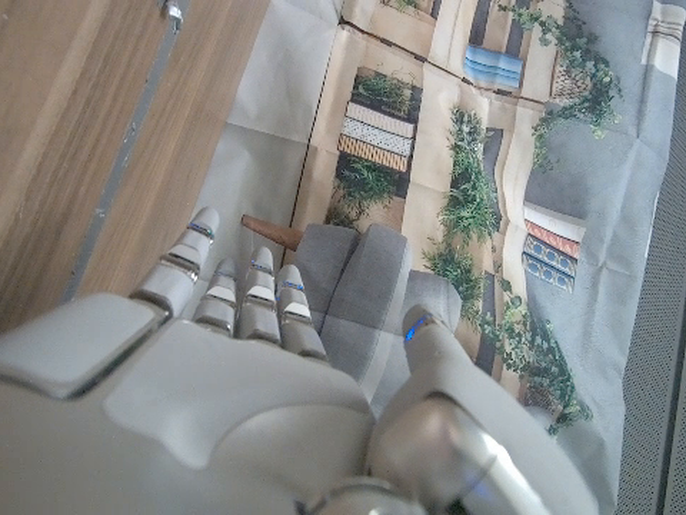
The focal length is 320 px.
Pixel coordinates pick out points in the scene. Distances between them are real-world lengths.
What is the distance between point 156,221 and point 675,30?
1.029 m

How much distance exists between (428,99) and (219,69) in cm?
37.8

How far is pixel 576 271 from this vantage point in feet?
2.198

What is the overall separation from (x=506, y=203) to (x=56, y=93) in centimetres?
65.1

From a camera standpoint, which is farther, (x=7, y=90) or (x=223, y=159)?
(x=223, y=159)

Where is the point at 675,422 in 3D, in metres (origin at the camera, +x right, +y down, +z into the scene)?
(1.145, 0.531, 1.166)

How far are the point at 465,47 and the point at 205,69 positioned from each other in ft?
1.798

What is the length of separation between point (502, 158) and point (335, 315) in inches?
17.11

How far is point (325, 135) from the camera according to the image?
1.712 ft

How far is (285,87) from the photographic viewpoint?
0.526 metres

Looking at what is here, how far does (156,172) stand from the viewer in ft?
0.955

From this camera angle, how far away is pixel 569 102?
26.47 inches

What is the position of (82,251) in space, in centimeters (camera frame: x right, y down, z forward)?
(-18.0, -0.4, 20.7)

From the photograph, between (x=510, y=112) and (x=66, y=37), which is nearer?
(x=66, y=37)

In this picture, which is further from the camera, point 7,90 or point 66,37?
point 66,37

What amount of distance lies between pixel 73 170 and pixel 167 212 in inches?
7.69

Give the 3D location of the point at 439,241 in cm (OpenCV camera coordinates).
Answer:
(15.9, -2.4, 54.3)

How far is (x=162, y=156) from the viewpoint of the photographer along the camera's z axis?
0.968ft

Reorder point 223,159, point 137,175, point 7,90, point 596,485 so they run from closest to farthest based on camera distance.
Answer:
point 7,90, point 137,175, point 223,159, point 596,485

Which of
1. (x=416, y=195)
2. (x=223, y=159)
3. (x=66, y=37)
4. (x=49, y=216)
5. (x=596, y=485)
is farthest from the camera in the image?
(x=596, y=485)

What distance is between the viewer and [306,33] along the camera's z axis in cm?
55.4

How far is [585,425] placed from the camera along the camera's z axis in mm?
585

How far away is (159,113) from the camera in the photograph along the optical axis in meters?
0.258
